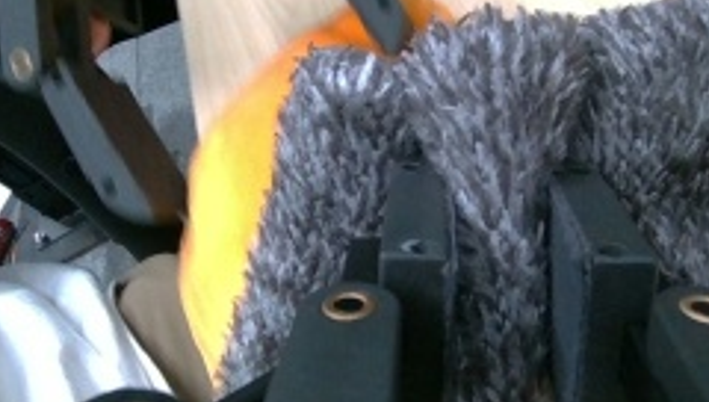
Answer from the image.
Question: Is the grey cloth at pixel (686, 128) nearer than 0.2 meters to the camera or not?
Answer: Yep

Question: Point (54, 48) is it farther from camera than point (302, 353)?
Answer: Yep

Question: Can you tell me whether point (96, 300) or point (397, 116) is closer to the camera?
Answer: Of point (96, 300) and point (397, 116), the shallower in depth is point (397, 116).

Question: What depth does the camera see point (530, 187) at? No need to be exact.
Answer: From where the picture was taken, point (530, 187) is about 0.08 meters away.

Question: depth of point (604, 368)
No need to be exact.
Answer: Point (604, 368) has a depth from the camera of 0.07 meters.

